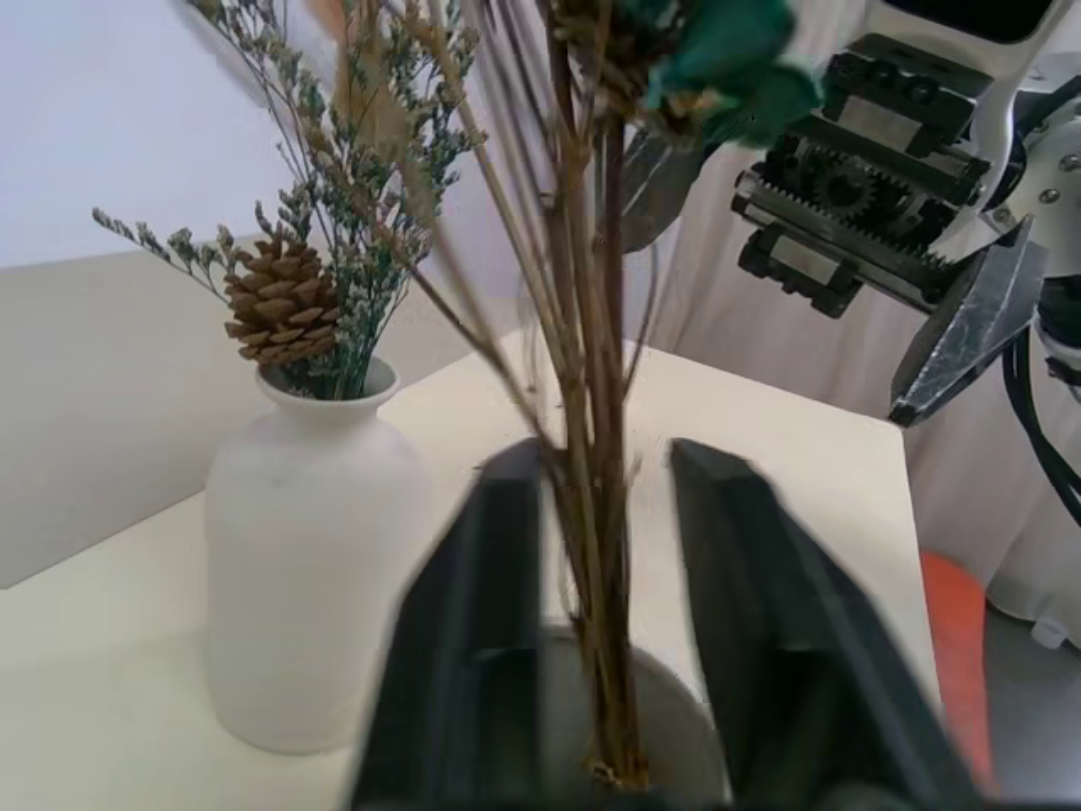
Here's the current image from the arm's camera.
Image question: is the matte white bottle-shaped vase up or down from the pinecone sprig?
down
Would the pinecone sprig turn out too wide for fingers spreading to 10 millimeters? (Y/N)
Y
